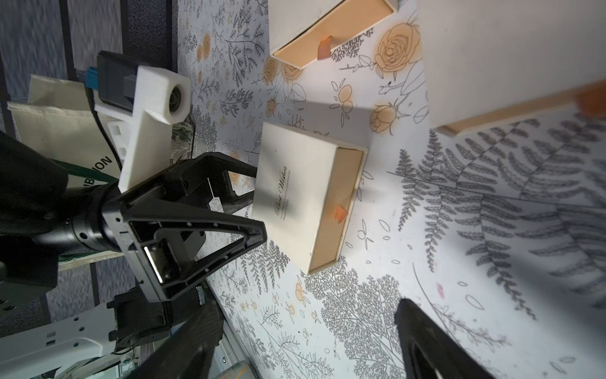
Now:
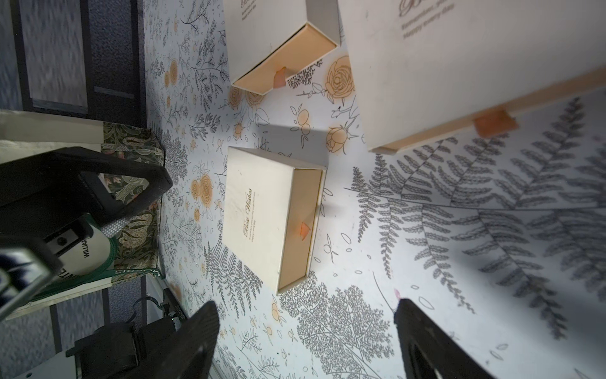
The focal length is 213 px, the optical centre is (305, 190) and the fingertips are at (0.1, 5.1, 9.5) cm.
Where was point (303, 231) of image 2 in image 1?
[339, 214]
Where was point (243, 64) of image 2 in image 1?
[286, 32]
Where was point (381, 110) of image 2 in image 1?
[454, 82]
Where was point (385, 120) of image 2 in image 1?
[455, 93]
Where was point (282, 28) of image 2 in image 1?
out of view
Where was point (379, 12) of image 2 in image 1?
out of view
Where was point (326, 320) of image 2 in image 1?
[354, 306]
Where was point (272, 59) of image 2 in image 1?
[320, 26]
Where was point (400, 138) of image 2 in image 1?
[471, 116]
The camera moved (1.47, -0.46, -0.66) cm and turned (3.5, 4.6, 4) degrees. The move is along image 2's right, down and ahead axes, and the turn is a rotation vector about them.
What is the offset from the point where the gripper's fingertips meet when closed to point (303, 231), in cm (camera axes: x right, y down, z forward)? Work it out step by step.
In image 1: (339, 214)
Lens distortion: small
Corrected for the turn = (339, 214) rotated by (-3.5, -4.6, -4) degrees = (324, 225)
Parallax in x = 324 - 303 = 21 px
Pixels from centre = 324 - 305 = 19 px
Depth = (focal length × move right - pixels from centre × move ahead) / parallax = (213 × 1.47 - 19 × (-0.66)) / 21 = (313.11 - (-12.54)) / 21 = 325.65 / 21 = 15.5 cm
Right of the camera ≈ -0.2 cm
Down from the camera ≈ 2.8 cm
Offset = (right, down, depth) - fingertips = (-0.2, 2.8, 15.5) - (0.1, 5.1, 9.5) = (-0.3, -2.3, 6.0) cm
Between the fingers? no
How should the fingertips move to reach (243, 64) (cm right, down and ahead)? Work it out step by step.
In image 1: (286, 32)
Lens distortion: small
Corrected for the turn = (286, 32) rotated by (-3.5, -4.6, -4) degrees = (260, 52)
Parallax in x = 260 - 243 = 17 px
Pixels from centre = 260 - 305 = -45 px
Depth = (focal length × move right - pixels from centre × move ahead) / parallax = (213 × 1.47 - (-45) × (-0.66)) / 17 = (313.11 - 29.7) / 17 = 283.41 / 17 = 16.7 cm
Right of the camera ≈ -4.9 cm
Down from the camera ≈ -9.3 cm
Offset = (right, down, depth) - fingertips = (-4.9, -9.3, 16.7) - (0.1, 5.1, 9.5) = (-5.0, -14.4, 7.2) cm
Between the fingers? no
